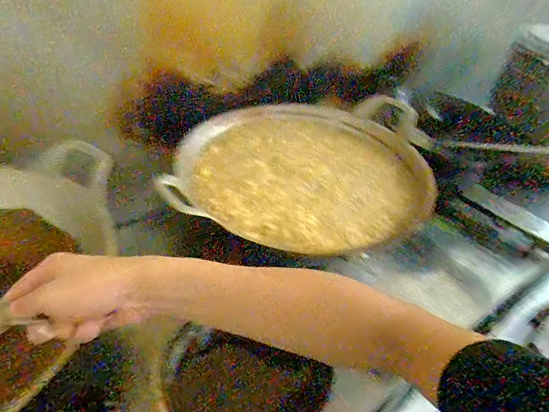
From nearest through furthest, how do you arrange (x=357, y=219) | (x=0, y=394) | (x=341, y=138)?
(x=0, y=394)
(x=357, y=219)
(x=341, y=138)

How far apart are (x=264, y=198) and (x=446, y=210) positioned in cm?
58.5

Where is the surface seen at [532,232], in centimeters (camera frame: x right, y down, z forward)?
(62.7, 6.4, 88.2)

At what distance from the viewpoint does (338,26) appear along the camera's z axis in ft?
2.584

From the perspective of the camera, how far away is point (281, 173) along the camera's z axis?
28.39 inches

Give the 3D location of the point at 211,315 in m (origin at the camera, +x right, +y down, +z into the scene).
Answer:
(-0.058, 0.100, 0.334)

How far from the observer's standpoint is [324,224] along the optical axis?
63.0 centimetres

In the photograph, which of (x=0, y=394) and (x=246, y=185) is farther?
(x=246, y=185)

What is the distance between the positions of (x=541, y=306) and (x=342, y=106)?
45.79 inches

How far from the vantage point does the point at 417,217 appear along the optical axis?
2.778ft

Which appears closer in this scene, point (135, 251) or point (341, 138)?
point (135, 251)

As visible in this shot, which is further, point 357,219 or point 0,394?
point 357,219

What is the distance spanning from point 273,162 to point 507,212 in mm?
581

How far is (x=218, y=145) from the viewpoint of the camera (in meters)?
0.765

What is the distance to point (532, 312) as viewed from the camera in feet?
4.572

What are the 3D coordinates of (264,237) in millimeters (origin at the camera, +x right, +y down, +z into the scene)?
(-17, 51, 587)

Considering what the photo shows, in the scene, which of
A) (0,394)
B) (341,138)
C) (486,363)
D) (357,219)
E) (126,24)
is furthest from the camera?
(341,138)

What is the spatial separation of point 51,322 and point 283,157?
20.85 inches

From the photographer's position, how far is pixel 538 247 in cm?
92.6

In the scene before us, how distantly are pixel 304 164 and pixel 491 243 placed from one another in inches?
24.77

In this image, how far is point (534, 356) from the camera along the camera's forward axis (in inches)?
9.73

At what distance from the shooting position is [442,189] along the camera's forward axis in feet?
3.381

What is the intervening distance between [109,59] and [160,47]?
10.3 cm
